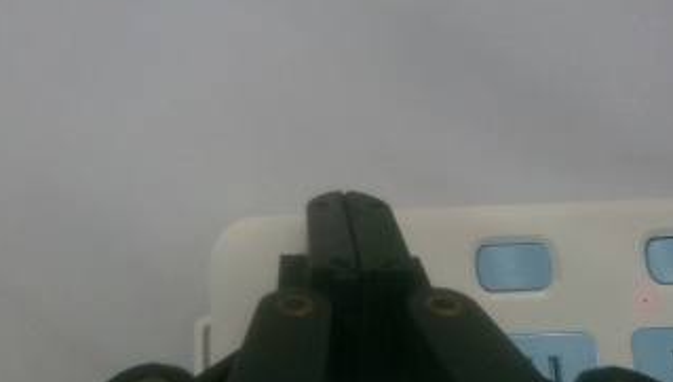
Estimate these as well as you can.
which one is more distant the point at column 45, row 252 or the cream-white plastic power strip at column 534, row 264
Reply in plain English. Given the point at column 45, row 252 and the cream-white plastic power strip at column 534, row 264, the farther one from the lens is the point at column 45, row 252.
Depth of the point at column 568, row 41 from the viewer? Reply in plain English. The point at column 568, row 41 has a depth from the camera of 163 mm.
